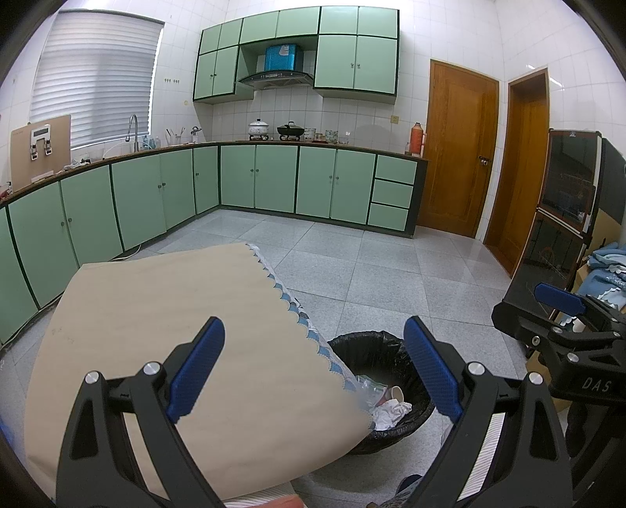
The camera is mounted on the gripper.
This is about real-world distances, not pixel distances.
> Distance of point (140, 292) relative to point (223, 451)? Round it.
Roughly 0.4 metres.
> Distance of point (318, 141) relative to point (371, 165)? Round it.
Roughly 0.6 metres.
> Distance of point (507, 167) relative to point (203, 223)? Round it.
Roughly 3.4 metres.
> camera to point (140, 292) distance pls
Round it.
Around 0.4 metres.
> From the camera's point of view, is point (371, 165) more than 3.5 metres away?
no
